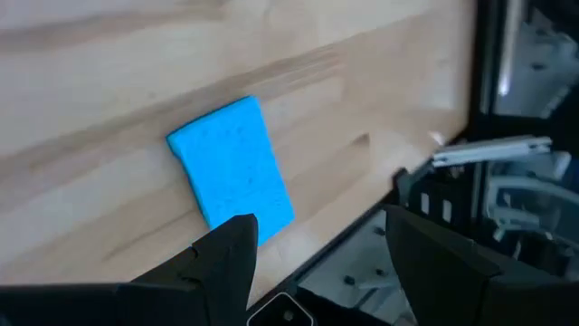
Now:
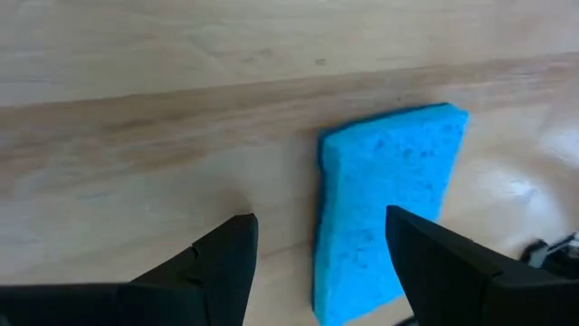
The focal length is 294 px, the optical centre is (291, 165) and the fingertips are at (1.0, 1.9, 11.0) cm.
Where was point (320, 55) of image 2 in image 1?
[151, 91]
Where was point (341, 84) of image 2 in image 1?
[172, 104]
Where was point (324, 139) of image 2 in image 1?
[169, 138]
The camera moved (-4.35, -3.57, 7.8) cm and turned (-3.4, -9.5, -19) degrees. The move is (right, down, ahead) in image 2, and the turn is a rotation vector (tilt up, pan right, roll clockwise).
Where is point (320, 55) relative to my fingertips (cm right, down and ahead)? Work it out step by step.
Same point in image 1: (151, 91)
Lens distortion: small
Corrected for the turn = (151, 91) rotated by (3.4, 9.5, 19) degrees = (237, 44)
Shift in x = 237 - 320 = -83 px
Pixels from centre = 237 - 291 = -54 px
Depth = (focal length * move right - pixels from centre * move ahead) / shift = (294 * (-4.35) - (-54) * 7.8) / (-83) = (-1278.9 - (-421.2)) / (-83) = -857.7 / (-83) = 10.3 cm
Right of the camera = (x - centre x) * depth / focal length = (320 - 291) * 10.3 / 294 = 1.0 cm
Down from the camera = (y - centre y) * depth / focal length = (55 - 165) * 10.3 / 294 = -3.9 cm
Offset = (right, down, depth) - fingertips = (1.0, -3.9, 10.3) - (1.0, 1.9, 11.0) = (0.0, -5.8, -0.7) cm
Is that point where the fingertips would close? no
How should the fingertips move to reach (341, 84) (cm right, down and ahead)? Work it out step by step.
Same point in image 1: (172, 104)
Lens distortion: small
Corrected for the turn = (172, 104) rotated by (3.4, 9.5, 19) degrees = (251, 62)
Shift in x = 251 - 341 = -90 px
Pixels from centre = 251 - 291 = -40 px
Depth = (focal length * move right - pixels from centre * move ahead) / shift = (294 * (-4.35) - (-40) * 7.8) / (-90) = (-1278.9 - (-312)) / (-90) = -966.9 / (-90) = 10.7 cm
Right of the camera = (x - centre x) * depth / focal length = (341 - 291) * 10.7 / 294 = 1.8 cm
Down from the camera = (y - centre y) * depth / focal length = (84 - 165) * 10.7 / 294 = -2.9 cm
Offset = (right, down, depth) - fingertips = (1.8, -2.9, 10.7) - (1.0, 1.9, 11.0) = (0.8, -4.8, -0.3) cm
Is that point where the fingertips would close? no
